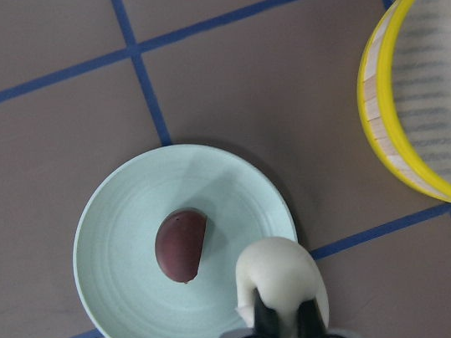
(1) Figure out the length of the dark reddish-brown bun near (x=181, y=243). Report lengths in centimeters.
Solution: Approx. 6.1 cm.
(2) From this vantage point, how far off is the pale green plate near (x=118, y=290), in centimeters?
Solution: Approx. 35.9 cm.
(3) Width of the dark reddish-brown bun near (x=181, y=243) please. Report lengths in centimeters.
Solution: Approx. 4.1 cm.
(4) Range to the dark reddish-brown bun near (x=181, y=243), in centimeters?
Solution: Approx. 32.6 cm.
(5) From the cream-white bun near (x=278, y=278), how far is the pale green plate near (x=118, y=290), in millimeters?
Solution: Approx. 257 mm.
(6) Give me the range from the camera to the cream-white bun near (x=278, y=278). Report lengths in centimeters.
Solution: Approx. 15.2 cm.
